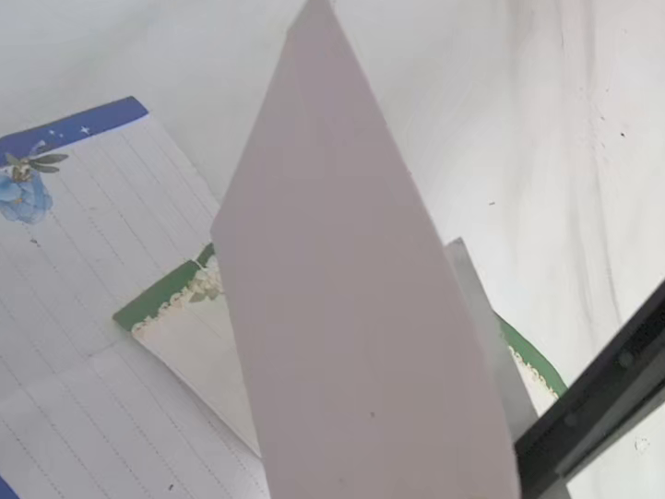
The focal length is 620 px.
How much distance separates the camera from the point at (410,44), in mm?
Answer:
Its depth is about 362 mm.
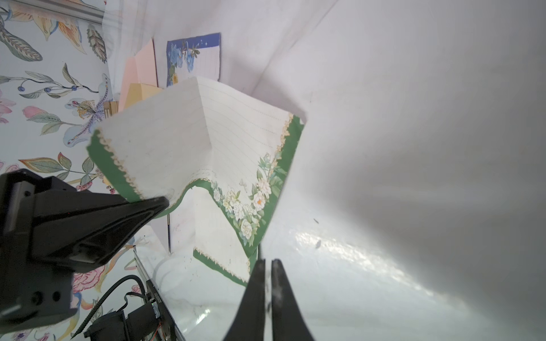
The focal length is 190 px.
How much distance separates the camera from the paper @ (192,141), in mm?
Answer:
Its depth is about 157 mm.
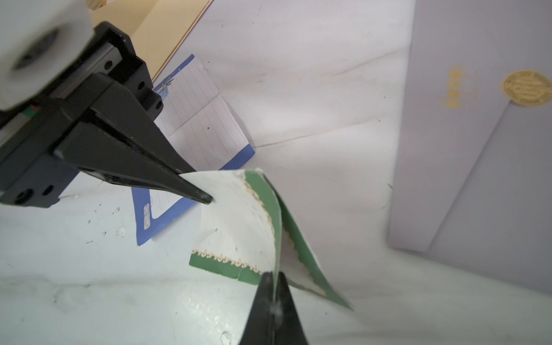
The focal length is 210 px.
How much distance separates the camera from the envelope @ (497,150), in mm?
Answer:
Its depth is about 129 mm.
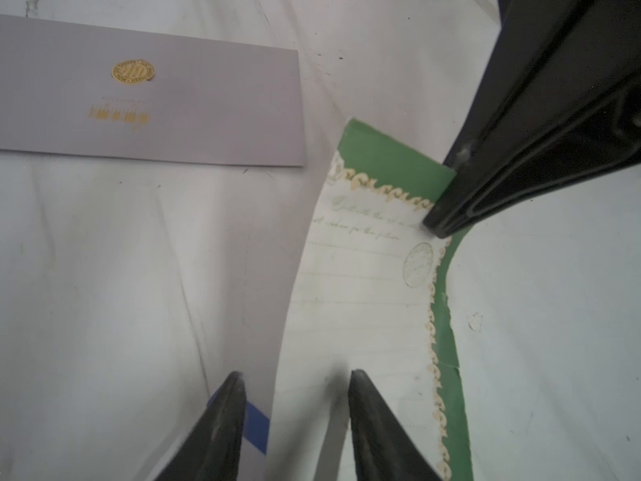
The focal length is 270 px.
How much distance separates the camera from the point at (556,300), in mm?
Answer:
Its depth is about 166 mm.
